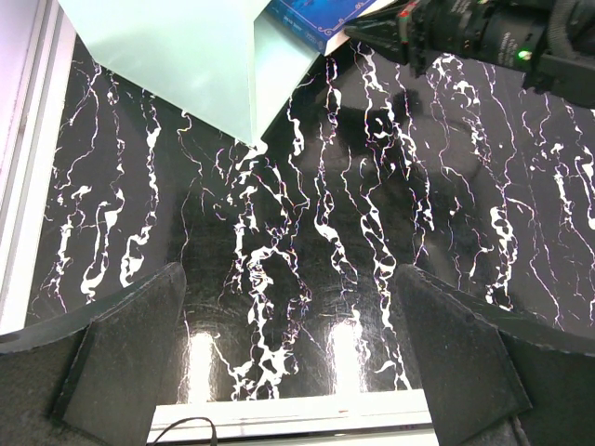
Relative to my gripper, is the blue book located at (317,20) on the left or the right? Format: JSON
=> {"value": "right"}
